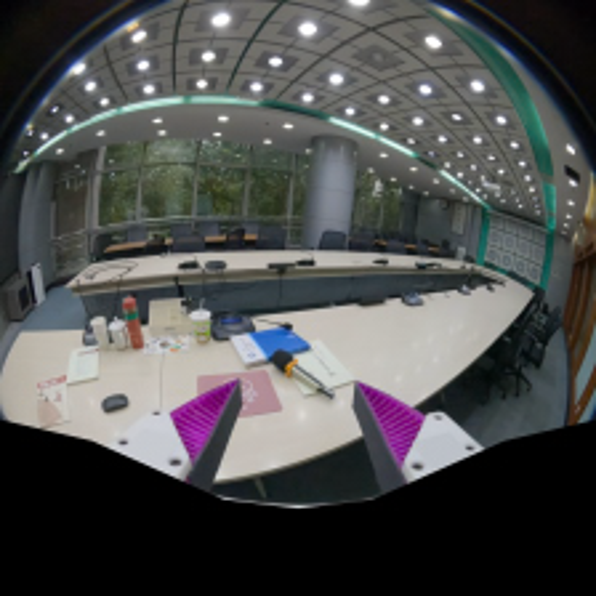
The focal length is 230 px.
- How far away from the viewer does the reddish bottle sit?
- 80cm
